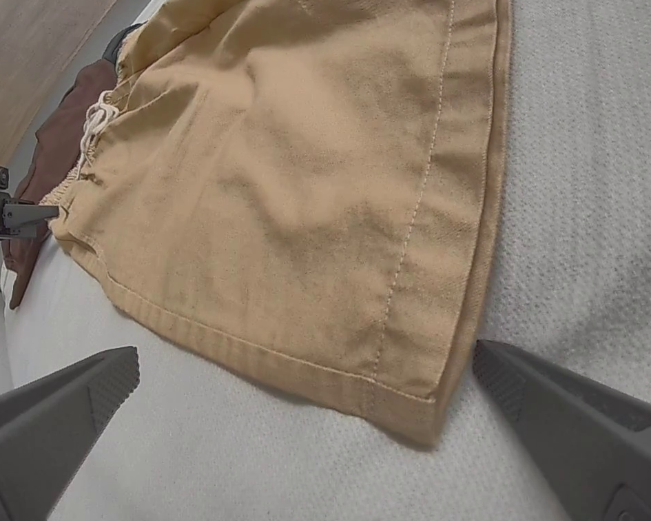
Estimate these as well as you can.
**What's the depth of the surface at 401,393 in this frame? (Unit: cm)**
9.4 centimetres

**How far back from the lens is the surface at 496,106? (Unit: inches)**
3.9 inches

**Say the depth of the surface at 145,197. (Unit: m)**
0.227 metres

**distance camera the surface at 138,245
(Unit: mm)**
215 millimetres

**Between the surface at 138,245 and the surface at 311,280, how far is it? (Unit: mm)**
148 millimetres

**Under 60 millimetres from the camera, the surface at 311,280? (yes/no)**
no

